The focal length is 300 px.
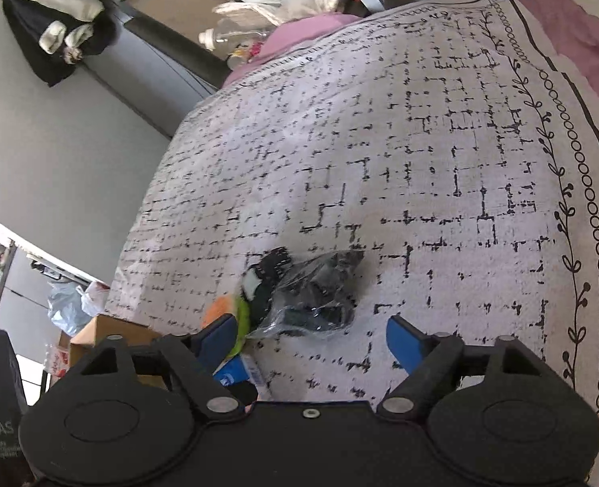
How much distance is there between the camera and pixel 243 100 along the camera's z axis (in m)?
0.511

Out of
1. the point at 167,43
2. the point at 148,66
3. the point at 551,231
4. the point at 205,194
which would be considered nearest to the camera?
the point at 551,231

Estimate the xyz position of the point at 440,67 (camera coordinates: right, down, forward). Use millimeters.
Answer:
(156, -199, 266)

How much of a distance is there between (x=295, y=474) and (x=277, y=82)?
0.541 m

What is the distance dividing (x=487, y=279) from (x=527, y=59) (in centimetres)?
26.7

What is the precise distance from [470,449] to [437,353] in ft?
0.134

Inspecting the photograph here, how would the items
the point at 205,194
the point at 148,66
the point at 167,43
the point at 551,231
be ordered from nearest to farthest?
1. the point at 551,231
2. the point at 205,194
3. the point at 167,43
4. the point at 148,66

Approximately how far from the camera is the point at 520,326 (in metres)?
0.142

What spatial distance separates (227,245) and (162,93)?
1.409 meters

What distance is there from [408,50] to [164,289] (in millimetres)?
466

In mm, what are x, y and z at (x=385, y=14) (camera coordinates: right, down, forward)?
(141, -391, 383)

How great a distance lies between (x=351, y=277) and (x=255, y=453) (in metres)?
0.187

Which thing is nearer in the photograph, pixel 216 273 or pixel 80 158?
pixel 216 273

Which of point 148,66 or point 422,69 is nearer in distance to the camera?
point 422,69

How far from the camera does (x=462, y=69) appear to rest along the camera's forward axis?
249 millimetres

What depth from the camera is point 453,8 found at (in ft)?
0.974

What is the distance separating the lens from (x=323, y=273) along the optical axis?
0.678 feet

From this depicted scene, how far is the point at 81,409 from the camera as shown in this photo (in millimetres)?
44

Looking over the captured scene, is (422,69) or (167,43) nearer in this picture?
(422,69)

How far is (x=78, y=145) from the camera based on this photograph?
116.3 cm

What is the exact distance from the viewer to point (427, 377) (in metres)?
0.064

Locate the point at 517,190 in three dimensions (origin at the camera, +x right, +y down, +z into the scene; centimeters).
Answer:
(15.9, -4.0, 17.4)

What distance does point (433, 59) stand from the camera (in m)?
0.273
